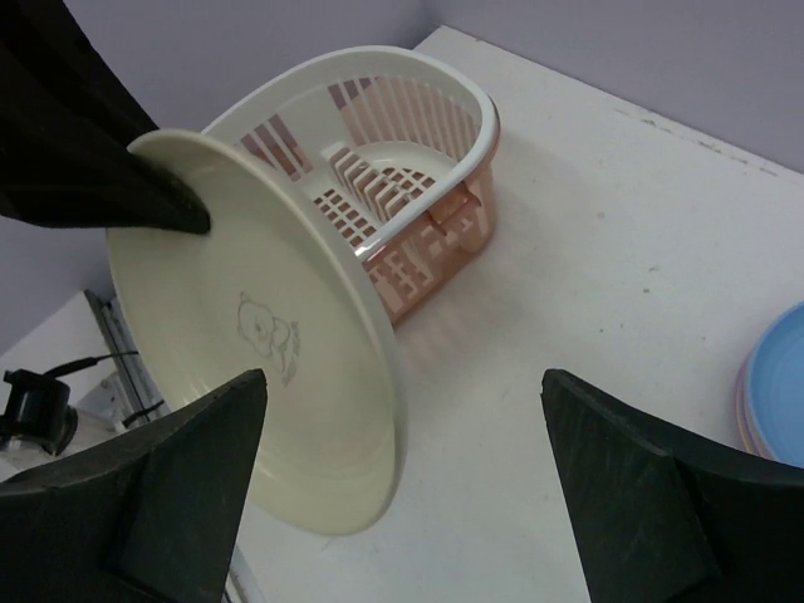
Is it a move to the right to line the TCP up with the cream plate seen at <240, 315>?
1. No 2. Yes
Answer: 1
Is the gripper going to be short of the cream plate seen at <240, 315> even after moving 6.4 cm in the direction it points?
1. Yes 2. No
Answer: 1
